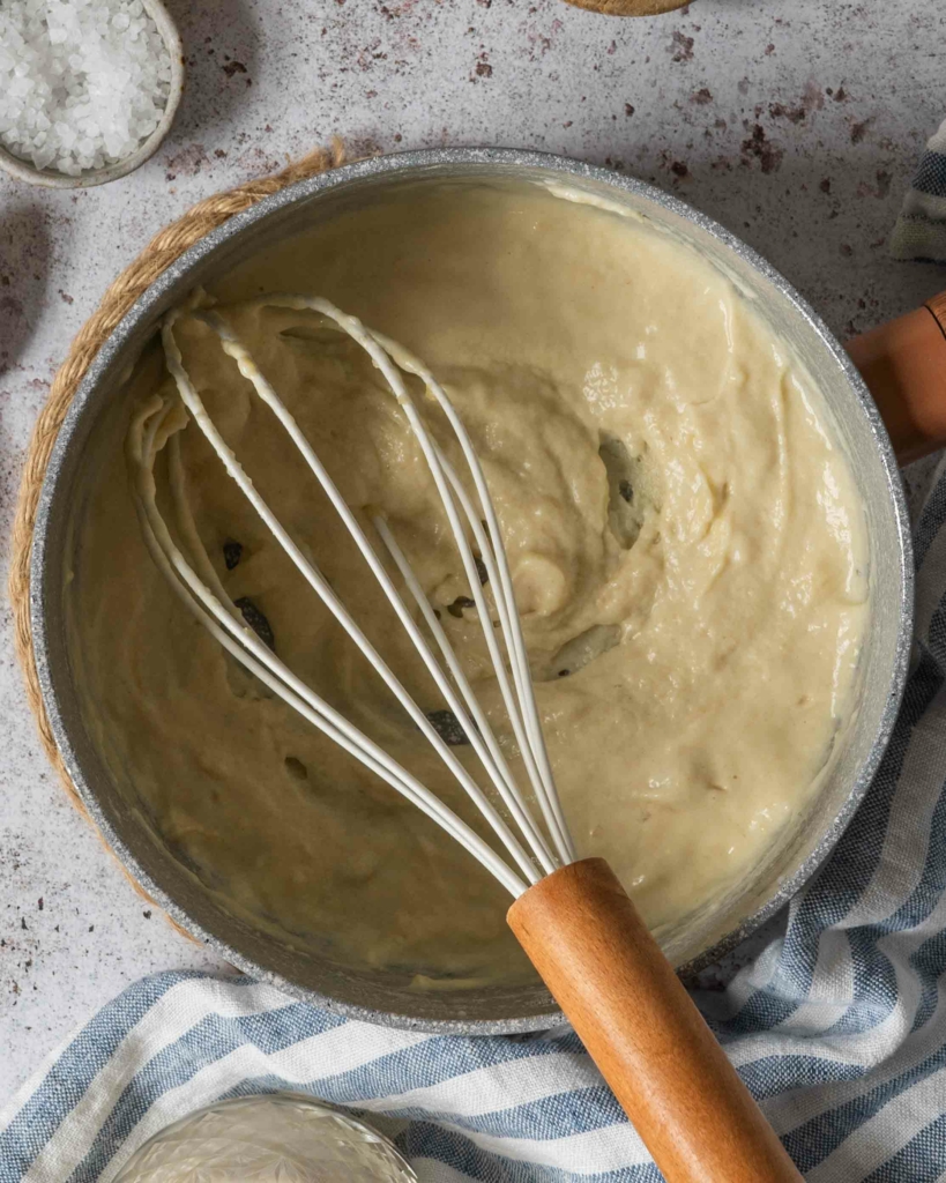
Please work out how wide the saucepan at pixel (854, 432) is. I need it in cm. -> 19.4 cm
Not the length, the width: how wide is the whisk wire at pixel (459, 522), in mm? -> 65 mm
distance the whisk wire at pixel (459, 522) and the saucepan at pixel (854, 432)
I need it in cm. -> 9.4 cm
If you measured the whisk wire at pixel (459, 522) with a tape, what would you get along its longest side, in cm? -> 15.0 cm
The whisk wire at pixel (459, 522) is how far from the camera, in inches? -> 17.0 in
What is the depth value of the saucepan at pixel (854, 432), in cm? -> 44.3 cm
